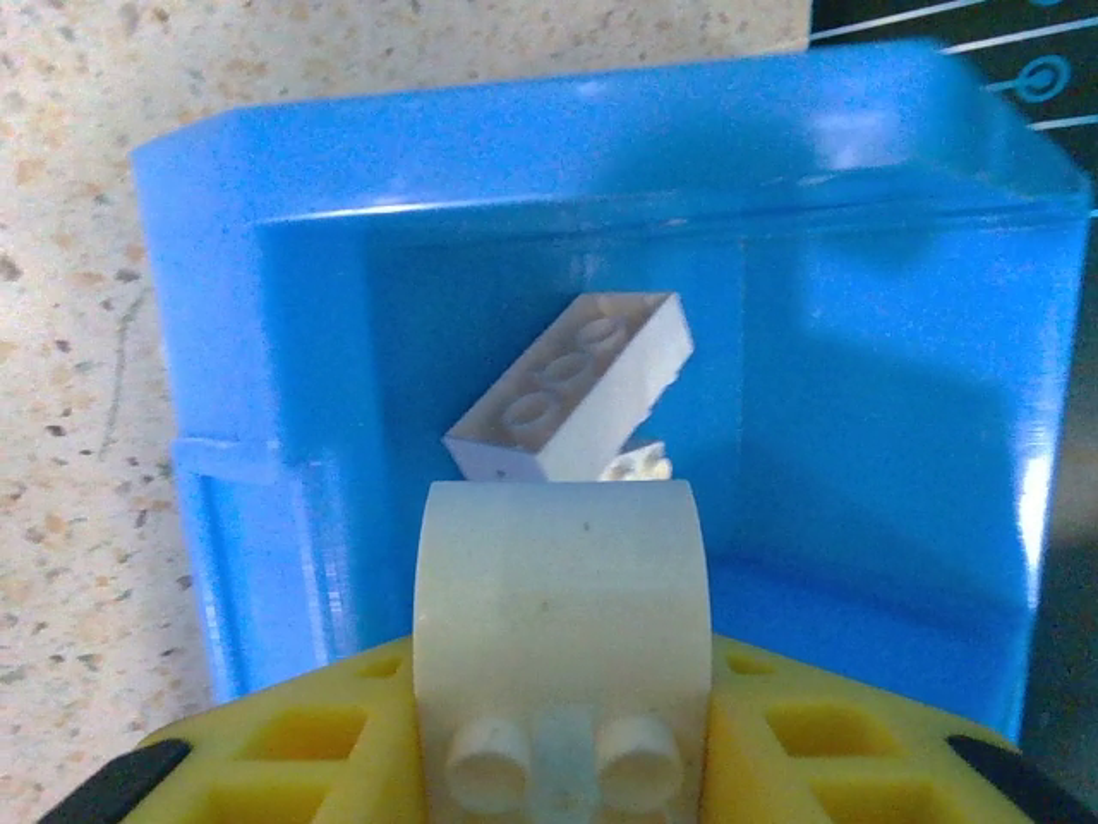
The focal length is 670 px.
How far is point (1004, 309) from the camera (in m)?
0.21
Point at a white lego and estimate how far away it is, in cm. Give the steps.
Pixel: (561, 642)
Endpoints: (414, 652), (711, 652)
Size in the image = 711 - 414 = 297 px
Physical size ≈ 3.2 cm
Distance = focal length · physical size / size in the image = 670 · 3.2 / 297 = 7.2 cm
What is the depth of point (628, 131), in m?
0.06
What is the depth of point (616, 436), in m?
0.16
